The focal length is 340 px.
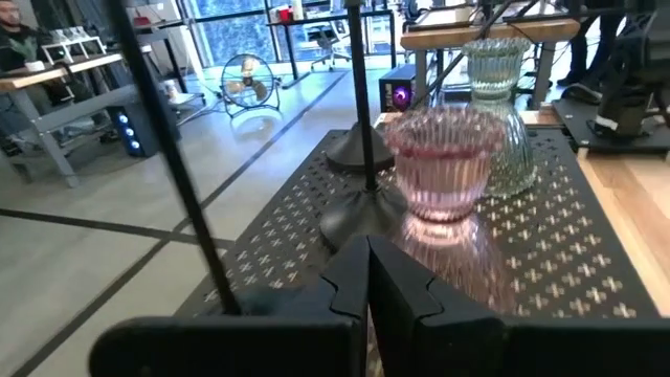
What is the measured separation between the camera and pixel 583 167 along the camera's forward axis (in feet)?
1.626

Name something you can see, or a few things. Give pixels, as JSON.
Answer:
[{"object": "clear glass vase", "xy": [504, 115]}, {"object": "pink glass vase", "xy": [445, 162]}]

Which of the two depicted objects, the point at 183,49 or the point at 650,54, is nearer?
the point at 650,54

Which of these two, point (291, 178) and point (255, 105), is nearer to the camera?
point (291, 178)

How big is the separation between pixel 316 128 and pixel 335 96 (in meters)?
0.938

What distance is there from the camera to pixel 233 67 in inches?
153.17

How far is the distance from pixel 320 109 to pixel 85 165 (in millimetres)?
2263

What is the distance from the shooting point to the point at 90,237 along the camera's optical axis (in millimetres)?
2065

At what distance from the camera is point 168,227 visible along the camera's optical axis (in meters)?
2.044

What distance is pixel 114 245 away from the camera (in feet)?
6.420

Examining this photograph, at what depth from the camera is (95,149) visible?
3.366m

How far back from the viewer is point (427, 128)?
12.4 cm

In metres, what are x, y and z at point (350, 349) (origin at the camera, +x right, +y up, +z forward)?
(0.001, -0.017, 0.036)

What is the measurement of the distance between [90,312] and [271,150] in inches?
66.72

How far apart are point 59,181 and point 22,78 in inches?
35.59

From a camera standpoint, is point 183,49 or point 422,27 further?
point 183,49

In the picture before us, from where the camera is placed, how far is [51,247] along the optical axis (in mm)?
2020

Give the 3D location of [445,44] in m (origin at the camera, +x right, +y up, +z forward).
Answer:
(0.531, 0.723, 1.654)
